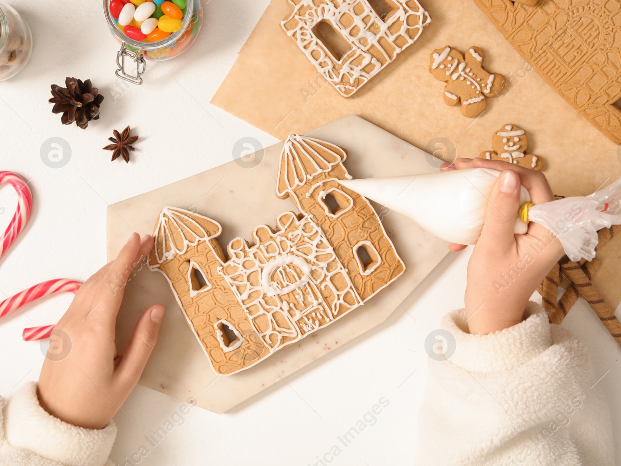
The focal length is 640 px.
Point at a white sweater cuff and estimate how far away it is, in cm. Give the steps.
Position in the image: (55, 434)
Endpoints: (5, 409), (108, 459)
Apparent span = √((108 - 5)² + (459 - 409)²) = 114 px
Actual span ≈ 9.3 cm
Depth = focal length × actual span / apparent span = 640 × 9.3 / 114 = 52.2 cm
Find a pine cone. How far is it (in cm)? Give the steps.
Position in the image: (76, 101)
Endpoints: (51, 90), (98, 112)
Apparent span = √((98 - 51)² + (112 - 90)²) = 52 px
Actual span ≈ 4.7 cm
Depth = focal length × actual span / apparent span = 640 × 4.7 / 52 = 57.8 cm
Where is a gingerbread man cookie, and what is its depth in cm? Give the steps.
Position in the image: (465, 79)
Endpoints: (436, 50), (485, 107)
Apparent span = √((485 - 436)² + (107 - 50)²) = 75 px
Actual span ≈ 6.8 cm
Depth = focal length × actual span / apparent span = 640 × 6.8 / 75 = 58.0 cm
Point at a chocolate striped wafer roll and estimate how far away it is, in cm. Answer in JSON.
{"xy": [599, 307], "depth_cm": 56.0}
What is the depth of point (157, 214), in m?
0.579
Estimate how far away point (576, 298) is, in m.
0.571
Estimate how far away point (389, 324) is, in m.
0.585
